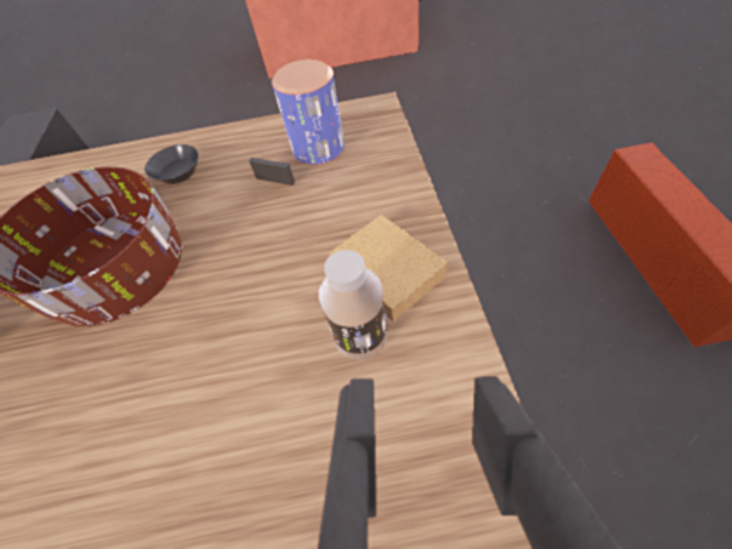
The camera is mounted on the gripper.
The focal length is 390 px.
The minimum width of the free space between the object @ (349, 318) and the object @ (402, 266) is 7 mm.
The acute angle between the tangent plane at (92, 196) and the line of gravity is 4°.
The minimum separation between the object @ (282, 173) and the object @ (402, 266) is 141 mm.
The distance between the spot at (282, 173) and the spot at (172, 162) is 188 mm.
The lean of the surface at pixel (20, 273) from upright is 6°.
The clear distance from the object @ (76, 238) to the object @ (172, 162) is 44 mm.
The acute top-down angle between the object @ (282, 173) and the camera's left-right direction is 20°.
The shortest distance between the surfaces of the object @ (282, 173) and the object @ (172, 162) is 84 mm.
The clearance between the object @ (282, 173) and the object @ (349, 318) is 215 mm.
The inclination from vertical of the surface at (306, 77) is 90°.
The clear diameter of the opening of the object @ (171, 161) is 73 mm.
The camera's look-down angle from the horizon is 55°.
